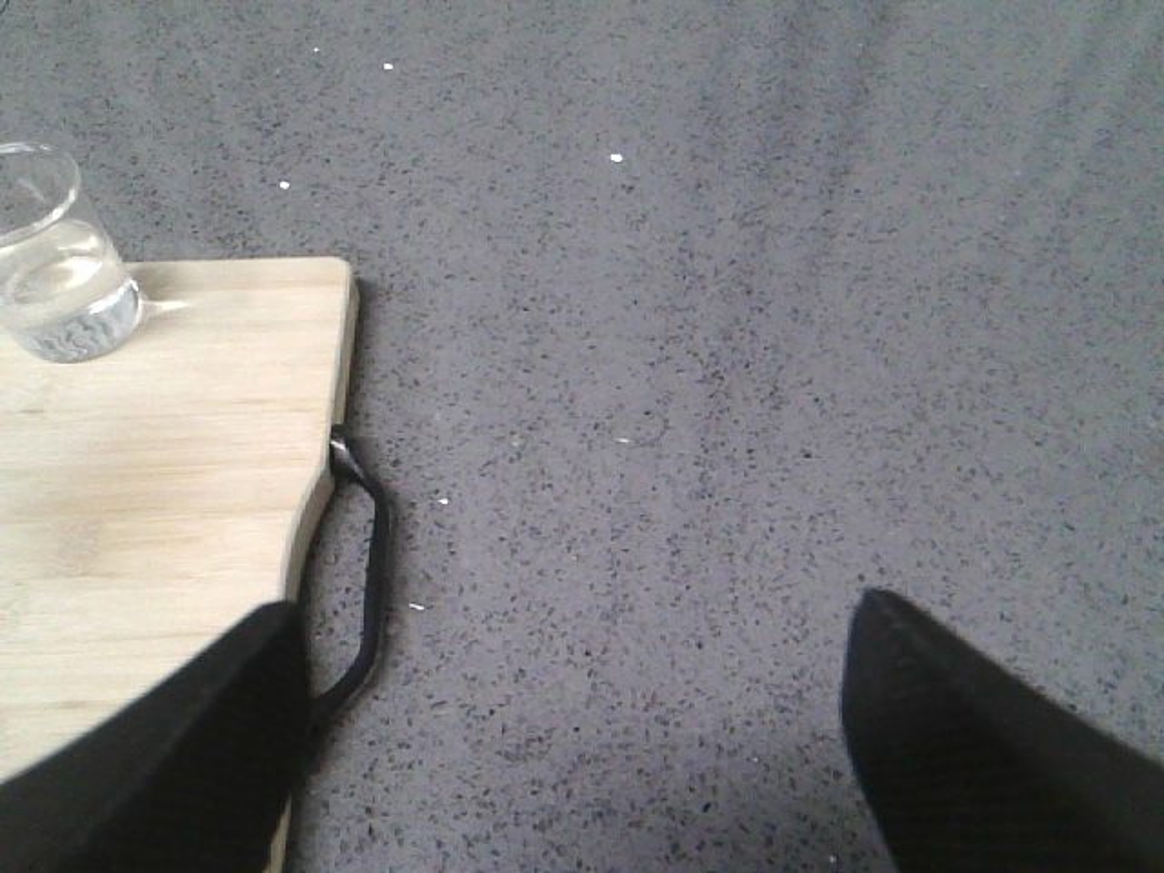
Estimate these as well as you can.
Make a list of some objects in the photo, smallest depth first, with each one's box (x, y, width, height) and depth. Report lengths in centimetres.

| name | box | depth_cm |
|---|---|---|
| wooden cutting board | [0, 258, 356, 522] | 29.2 |
| clear glass cup | [0, 144, 144, 218] | 30.3 |
| black handle | [309, 426, 84, 311] | 30.6 |

